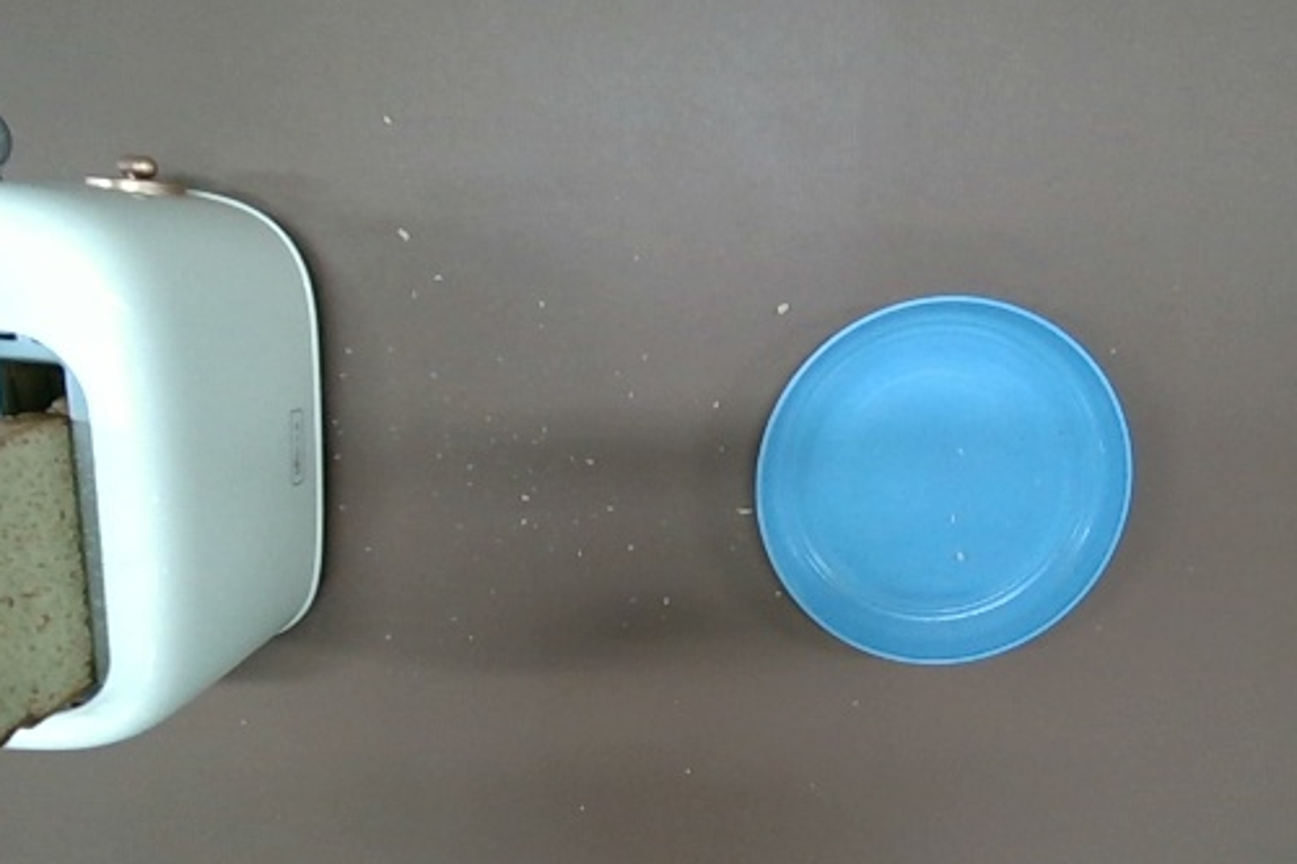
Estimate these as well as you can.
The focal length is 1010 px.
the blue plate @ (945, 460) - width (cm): 19.9
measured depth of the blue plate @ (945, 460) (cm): 54.5
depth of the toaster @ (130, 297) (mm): 367
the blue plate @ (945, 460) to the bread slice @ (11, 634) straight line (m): 0.419
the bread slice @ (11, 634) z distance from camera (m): 0.354
